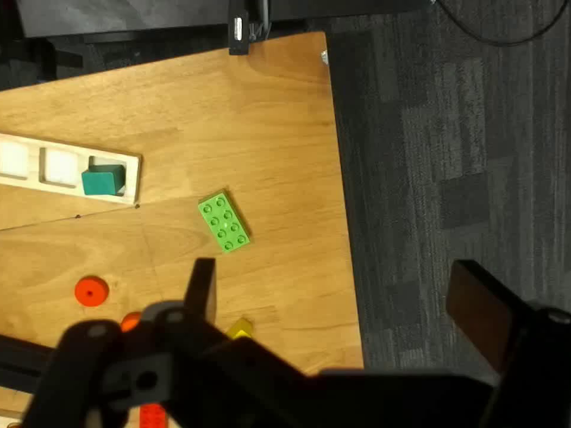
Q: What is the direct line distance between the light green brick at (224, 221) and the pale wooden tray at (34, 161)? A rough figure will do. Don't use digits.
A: Two hundred ten millimetres.
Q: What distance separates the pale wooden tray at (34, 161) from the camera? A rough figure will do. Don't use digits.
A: Four hundred forty-four millimetres.
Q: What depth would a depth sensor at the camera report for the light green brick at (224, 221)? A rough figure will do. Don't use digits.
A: Four hundred seventy-one millimetres.
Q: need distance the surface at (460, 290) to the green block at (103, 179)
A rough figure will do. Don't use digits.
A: Three hundred sixty-eight millimetres.
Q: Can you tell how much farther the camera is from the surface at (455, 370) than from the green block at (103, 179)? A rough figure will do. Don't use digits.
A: One thousand one hundred forty-nine millimetres.
